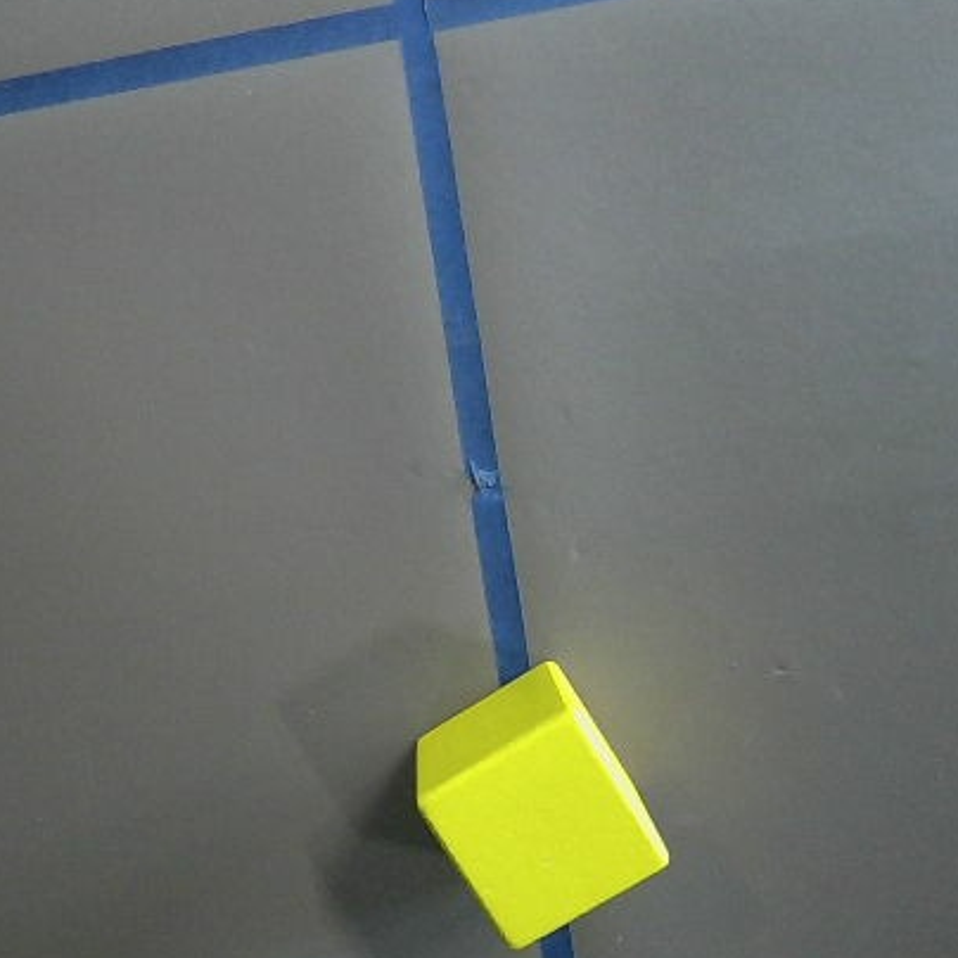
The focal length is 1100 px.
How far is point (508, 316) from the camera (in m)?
0.318
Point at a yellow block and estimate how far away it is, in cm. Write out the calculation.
Position in the image: (529, 802)
Endpoints: (472, 708), (594, 906)
Span in pixels = √((594 − 472)² + (906 − 708)²) = 233 px
True span ≈ 6.2 cm
Depth = focal length × true span ÷ span in pixels = 1100 × 6.2 ÷ 233 = 29.3 cm
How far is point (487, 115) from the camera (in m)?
0.313
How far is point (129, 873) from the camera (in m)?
0.344
